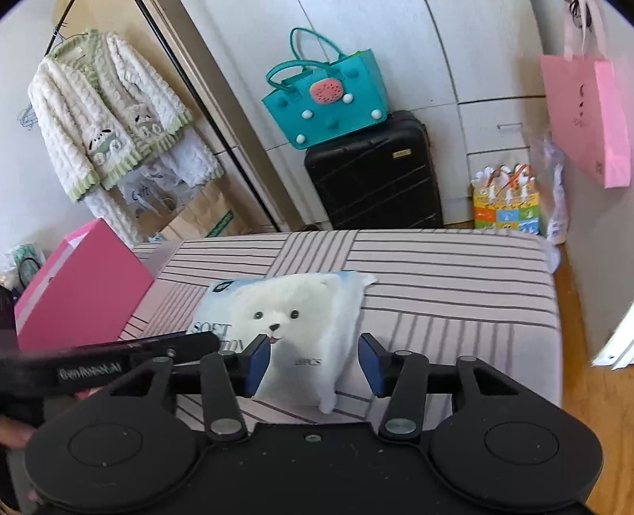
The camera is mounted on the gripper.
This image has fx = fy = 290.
**Camera-wise, point (350,231) or point (179,269), which is closer?**
Point (350,231) is nearer the lens.

**Find the depth of point (535,375).**
It's about 11.4 cm away.

**Let me know the depth of point (225,272).**
The depth is 28.4 cm.

**whats closer to the camera point (448,169) or point (300,375)**
Looks like point (300,375).

**Is point (538,299) out past 20 cm from the camera? Write 1 for yes and 0 for no.**
0

**Compute the norm of the vector from point (300,375) to point (350,231).**
Roughly 13.9 cm in a straight line.

